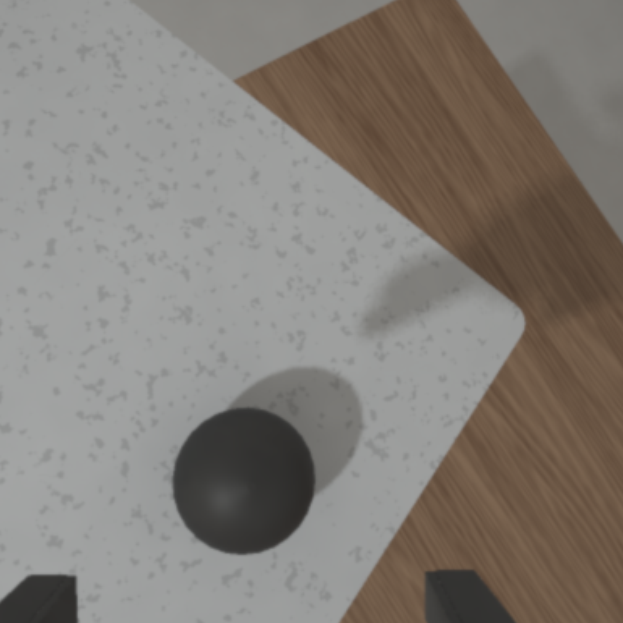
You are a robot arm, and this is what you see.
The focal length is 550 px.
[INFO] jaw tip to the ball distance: 10.9 cm.
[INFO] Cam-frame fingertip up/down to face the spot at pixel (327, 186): Up.
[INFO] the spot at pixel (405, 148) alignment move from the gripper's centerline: Right 8.1 cm; up 16.3 cm.
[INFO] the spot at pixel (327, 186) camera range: 33.4 cm.
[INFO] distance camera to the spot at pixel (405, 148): 34.8 cm.
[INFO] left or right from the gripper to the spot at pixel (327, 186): Right.
